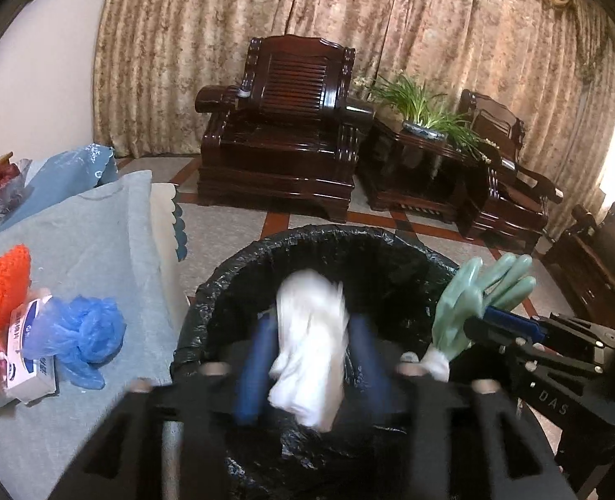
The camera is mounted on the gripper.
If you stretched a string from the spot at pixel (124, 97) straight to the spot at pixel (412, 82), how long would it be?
2.25 m

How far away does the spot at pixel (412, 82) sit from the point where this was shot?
1.25 m

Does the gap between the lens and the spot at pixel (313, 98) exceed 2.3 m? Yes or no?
no

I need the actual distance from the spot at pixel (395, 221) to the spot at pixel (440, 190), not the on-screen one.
0.59 m

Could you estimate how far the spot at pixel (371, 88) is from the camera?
1.44 m

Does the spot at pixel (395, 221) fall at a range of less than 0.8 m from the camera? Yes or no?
no

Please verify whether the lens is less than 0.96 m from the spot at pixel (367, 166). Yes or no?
no

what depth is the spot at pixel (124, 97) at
1.49 m

